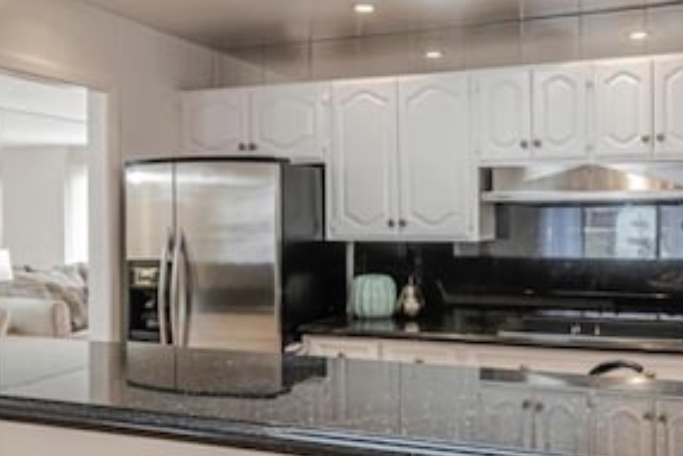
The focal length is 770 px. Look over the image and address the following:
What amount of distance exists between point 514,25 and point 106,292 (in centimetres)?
252

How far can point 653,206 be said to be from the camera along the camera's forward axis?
12.0 ft

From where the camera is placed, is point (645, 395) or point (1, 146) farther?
point (1, 146)

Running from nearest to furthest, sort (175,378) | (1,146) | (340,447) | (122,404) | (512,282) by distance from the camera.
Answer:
1. (340,447)
2. (122,404)
3. (175,378)
4. (512,282)
5. (1,146)

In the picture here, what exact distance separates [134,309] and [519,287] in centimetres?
197

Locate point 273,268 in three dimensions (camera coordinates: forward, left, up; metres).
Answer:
(3.71, 0.31, -0.19)

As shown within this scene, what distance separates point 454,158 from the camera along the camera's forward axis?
375 cm

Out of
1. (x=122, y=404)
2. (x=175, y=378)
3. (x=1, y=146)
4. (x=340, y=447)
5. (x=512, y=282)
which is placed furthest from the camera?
(x=1, y=146)

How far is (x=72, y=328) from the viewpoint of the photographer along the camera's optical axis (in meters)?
6.12

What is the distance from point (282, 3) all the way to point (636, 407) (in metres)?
3.09

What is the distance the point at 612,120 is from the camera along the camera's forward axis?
3376 millimetres

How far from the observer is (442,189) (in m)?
3.78

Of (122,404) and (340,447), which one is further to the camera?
(122,404)

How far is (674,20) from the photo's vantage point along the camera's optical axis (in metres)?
3.61

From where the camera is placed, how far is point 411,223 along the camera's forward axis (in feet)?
12.6

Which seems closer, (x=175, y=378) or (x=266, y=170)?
(x=175, y=378)

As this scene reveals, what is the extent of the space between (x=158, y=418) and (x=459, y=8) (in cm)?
321

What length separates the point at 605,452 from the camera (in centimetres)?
86

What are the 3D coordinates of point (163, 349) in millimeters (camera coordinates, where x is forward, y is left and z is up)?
(1703, 373, -262)

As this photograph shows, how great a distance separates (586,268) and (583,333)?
1.56 ft

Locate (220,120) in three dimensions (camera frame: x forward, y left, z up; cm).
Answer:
(433, 64, 58)

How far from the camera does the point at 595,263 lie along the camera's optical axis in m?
3.79

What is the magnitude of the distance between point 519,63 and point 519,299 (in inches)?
48.7
